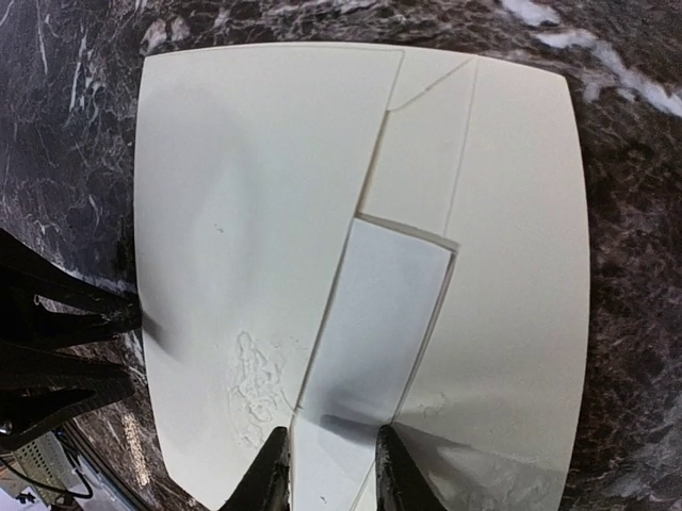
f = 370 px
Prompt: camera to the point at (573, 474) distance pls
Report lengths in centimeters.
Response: Around 7 centimeters.

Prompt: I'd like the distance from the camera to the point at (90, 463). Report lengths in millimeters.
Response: Around 301 millimeters.

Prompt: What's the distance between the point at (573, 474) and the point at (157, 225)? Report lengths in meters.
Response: Around 0.15 meters.

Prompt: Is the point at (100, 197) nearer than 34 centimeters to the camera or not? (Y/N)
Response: Y.

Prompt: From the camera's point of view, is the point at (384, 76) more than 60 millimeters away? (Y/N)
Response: Y.

